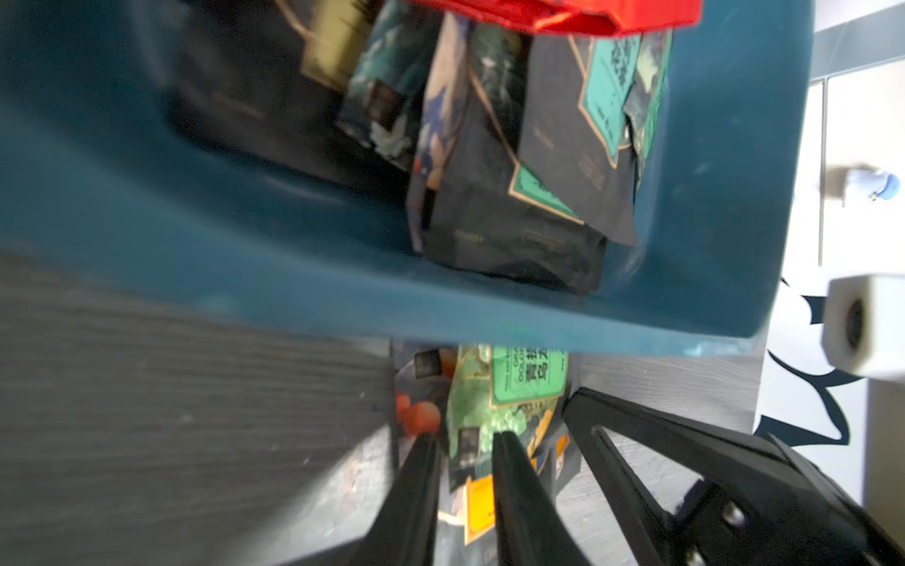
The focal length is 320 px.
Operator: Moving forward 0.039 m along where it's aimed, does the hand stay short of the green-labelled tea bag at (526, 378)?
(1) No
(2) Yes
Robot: 1
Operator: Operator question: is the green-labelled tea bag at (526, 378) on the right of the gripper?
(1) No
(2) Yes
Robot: 2
